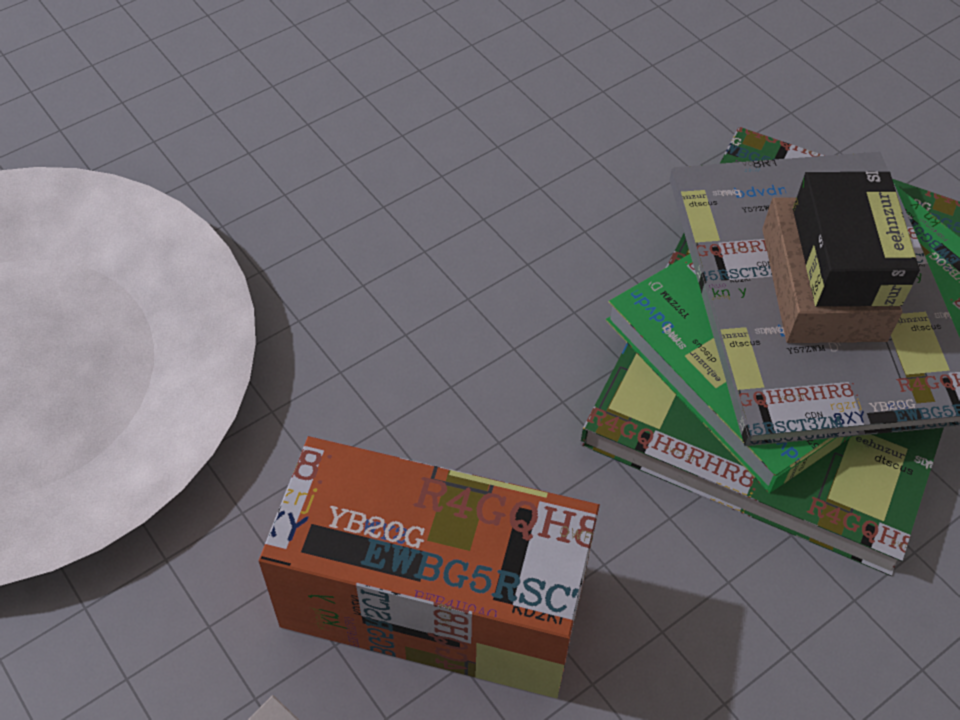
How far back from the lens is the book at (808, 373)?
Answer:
About 57.7 cm.
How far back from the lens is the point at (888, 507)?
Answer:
About 56.6 cm.
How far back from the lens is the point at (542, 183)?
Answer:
About 70.6 cm.
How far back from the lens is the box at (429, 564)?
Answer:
About 48.6 cm.
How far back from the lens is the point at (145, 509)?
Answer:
About 55.7 cm.
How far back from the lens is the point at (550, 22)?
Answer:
About 78.8 cm.
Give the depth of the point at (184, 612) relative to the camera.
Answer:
It's 54.9 cm away.
